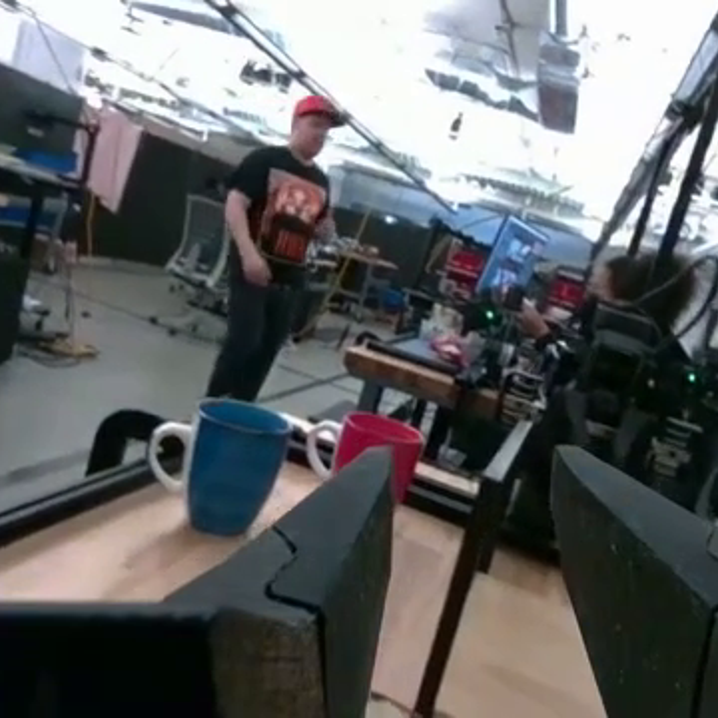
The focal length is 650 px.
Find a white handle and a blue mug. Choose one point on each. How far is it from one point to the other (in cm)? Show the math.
White handle: at (176, 429), depth ≈ 56.2 cm
Blue mug: at (234, 439), depth ≈ 54.1 cm
Gap across the image ≈ 5.7 cm
Depth gap = 56.2 - 54.1 = 2.1 cm
Straight-line distance = √(gap across the image² + depth gap²) = √(5.7² + 2.1²) = 6.1 cm
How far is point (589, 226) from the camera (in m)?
5.015
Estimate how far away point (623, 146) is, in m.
4.812
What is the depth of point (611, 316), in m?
0.656
